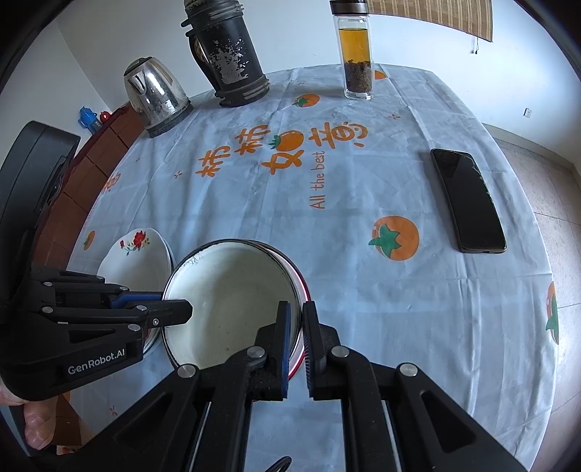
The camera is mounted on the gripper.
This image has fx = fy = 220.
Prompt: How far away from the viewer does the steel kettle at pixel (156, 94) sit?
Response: Somewhere near 40.8 centimeters.

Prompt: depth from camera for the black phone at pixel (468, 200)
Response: Roughly 20.6 centimeters from the viewpoint.

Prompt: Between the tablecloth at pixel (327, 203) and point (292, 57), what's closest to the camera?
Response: Going with the tablecloth at pixel (327, 203).

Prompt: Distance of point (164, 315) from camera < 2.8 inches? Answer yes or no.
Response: No

